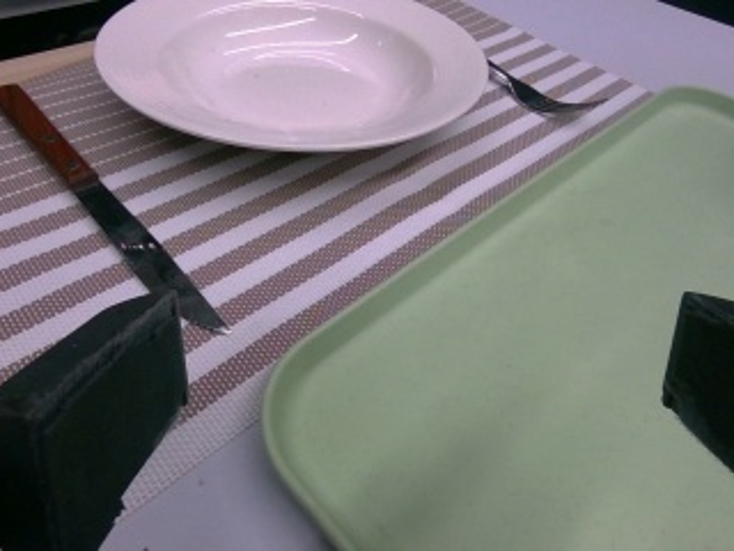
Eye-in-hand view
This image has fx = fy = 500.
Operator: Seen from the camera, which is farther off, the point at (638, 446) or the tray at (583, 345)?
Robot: the tray at (583, 345)
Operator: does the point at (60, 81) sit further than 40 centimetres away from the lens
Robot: no
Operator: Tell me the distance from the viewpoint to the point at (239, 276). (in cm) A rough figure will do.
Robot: 20 centimetres
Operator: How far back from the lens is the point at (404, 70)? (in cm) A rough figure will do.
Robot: 30 centimetres
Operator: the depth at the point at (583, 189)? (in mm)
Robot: 261 millimetres
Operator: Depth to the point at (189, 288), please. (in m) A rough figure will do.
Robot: 0.20 metres
